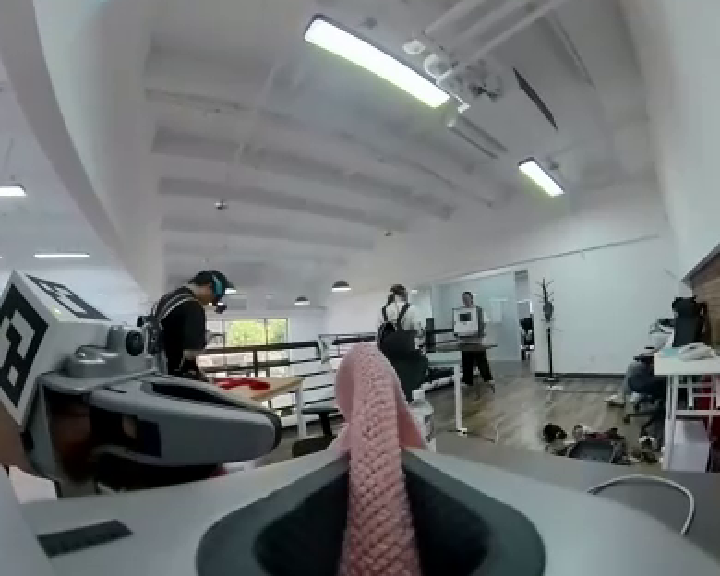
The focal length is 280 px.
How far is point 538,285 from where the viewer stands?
15.038ft

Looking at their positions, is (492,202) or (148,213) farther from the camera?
(492,202)

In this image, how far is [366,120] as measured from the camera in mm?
3004

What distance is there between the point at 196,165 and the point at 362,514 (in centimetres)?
452.9

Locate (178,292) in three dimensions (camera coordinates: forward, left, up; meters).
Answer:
(1.569, 1.124, -0.015)

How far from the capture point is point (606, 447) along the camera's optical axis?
4.528ft

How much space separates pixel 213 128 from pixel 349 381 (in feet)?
12.531

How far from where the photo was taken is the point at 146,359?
0.172 m

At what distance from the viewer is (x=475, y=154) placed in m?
3.771

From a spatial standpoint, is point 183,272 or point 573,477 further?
point 183,272

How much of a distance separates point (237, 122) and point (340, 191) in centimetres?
211.7

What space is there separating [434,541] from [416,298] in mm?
6012

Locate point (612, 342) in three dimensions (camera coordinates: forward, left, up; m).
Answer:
(3.418, -4.063, -0.825)

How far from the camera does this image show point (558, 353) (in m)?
4.183

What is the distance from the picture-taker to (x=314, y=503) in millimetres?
64

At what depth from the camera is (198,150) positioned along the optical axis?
314.8 centimetres

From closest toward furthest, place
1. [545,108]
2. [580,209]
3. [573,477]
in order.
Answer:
[573,477] → [545,108] → [580,209]

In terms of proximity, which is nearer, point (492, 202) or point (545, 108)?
point (545, 108)

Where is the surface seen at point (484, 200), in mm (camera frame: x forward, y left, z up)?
(4964, -2382, 1731)

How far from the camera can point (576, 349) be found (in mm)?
3905

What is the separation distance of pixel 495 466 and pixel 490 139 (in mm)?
2915

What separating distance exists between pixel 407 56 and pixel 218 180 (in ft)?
11.037

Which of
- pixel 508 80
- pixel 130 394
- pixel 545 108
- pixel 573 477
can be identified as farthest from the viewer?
pixel 545 108
